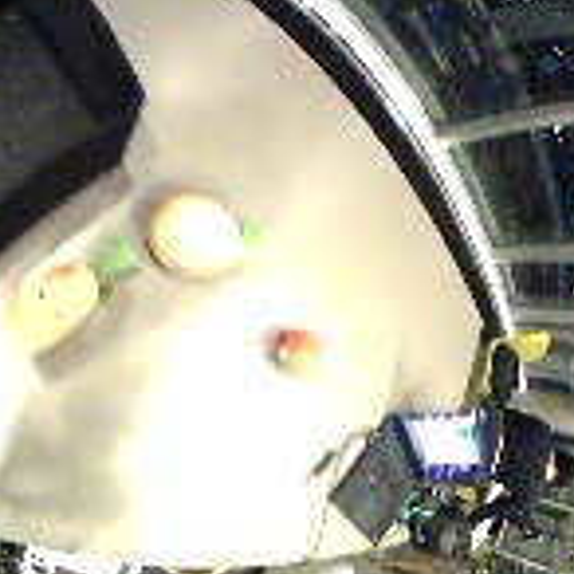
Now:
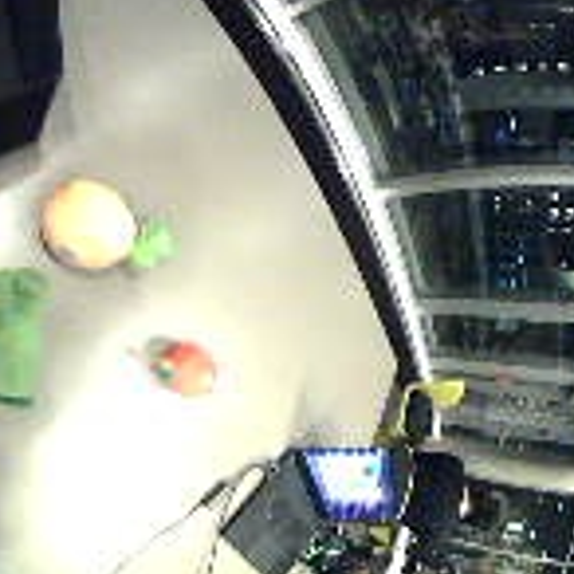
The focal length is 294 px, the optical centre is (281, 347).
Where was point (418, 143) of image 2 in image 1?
[468, 84]
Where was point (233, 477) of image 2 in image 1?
[340, 446]
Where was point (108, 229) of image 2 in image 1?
[214, 238]
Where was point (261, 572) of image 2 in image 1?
[363, 533]
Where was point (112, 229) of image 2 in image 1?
[217, 237]
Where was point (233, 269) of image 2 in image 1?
[326, 251]
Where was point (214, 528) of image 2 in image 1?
[324, 495]
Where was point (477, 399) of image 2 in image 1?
[562, 349]
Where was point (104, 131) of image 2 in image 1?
[183, 139]
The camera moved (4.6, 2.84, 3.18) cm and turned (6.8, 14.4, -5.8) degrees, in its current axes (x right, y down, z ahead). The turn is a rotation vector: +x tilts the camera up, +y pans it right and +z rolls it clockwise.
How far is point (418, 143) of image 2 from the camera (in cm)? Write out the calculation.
Match in image 1: (468, 84)
Lens distortion: too large to triangulate
Depth ≈ 196.8 cm
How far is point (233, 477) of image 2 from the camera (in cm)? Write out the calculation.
Match in image 1: (340, 446)
Lens distortion: too large to triangulate
Depth ≈ 54.6 cm
